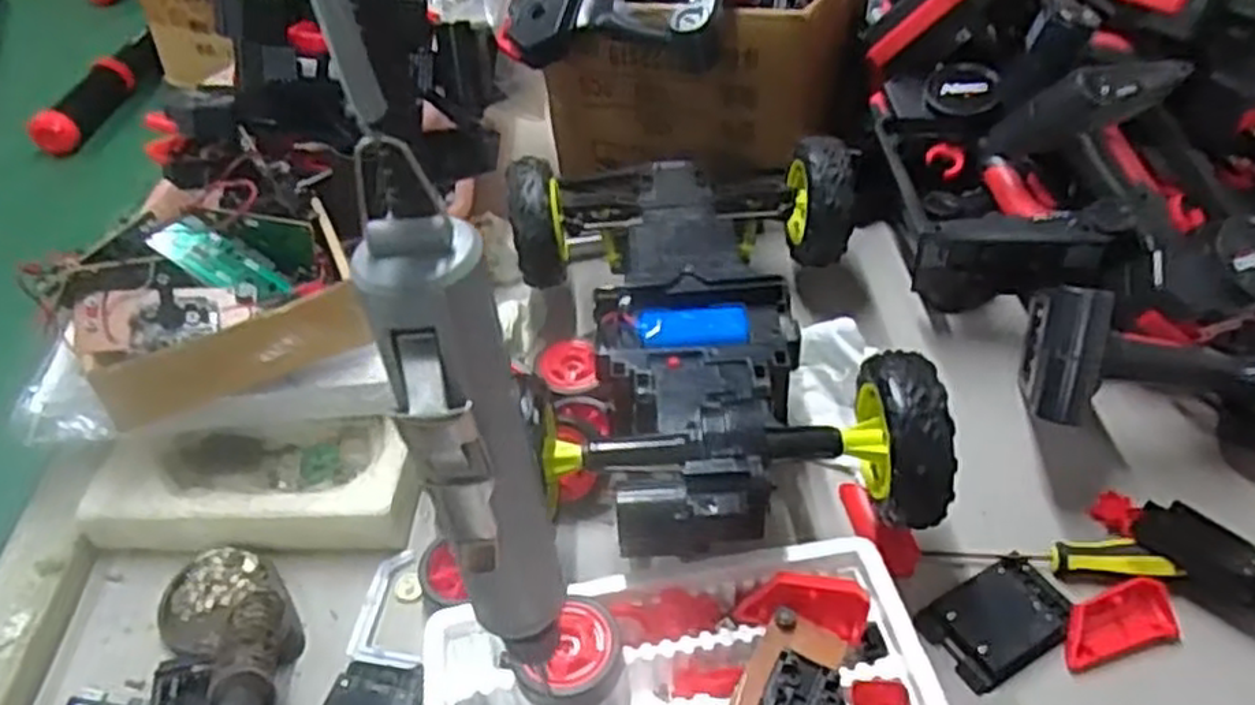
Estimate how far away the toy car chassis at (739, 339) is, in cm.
56.8
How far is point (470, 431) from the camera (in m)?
0.243
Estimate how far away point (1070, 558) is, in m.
0.502
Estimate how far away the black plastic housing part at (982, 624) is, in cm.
49.2
